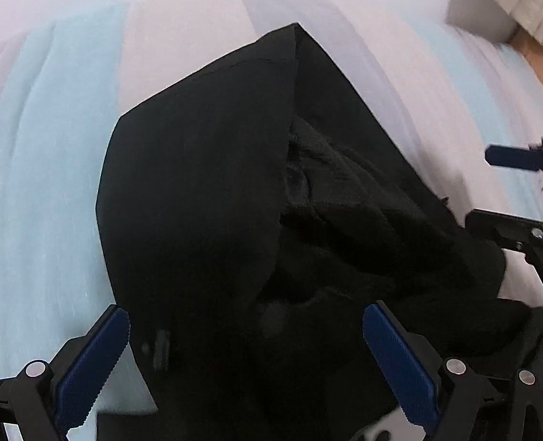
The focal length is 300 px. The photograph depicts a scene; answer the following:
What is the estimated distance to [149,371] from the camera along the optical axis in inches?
5.13

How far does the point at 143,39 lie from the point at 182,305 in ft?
0.866

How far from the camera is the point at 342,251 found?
158 millimetres

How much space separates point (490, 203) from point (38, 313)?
1.392ft

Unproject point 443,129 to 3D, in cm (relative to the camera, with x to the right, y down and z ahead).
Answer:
(20.2, -10.6, 29.0)

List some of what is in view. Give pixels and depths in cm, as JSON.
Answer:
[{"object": "black hooded jacket", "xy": [201, 211], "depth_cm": 13.9}, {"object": "striped bed sheet", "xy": [24, 163], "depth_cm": 17.0}]

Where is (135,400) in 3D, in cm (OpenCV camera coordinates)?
(-7.3, 10.0, 12.9)

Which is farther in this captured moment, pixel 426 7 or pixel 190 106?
pixel 426 7

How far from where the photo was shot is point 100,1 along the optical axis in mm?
259

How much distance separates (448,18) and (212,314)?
0.776 metres

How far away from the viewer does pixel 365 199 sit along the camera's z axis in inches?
5.81

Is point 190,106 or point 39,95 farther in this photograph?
point 39,95

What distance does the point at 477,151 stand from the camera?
0.975 feet

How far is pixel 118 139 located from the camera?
0.489 ft

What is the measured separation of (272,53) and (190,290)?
12.5cm

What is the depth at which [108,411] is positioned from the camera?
12.1 centimetres

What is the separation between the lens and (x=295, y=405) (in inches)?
5.02

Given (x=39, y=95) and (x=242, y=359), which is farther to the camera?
(x=39, y=95)
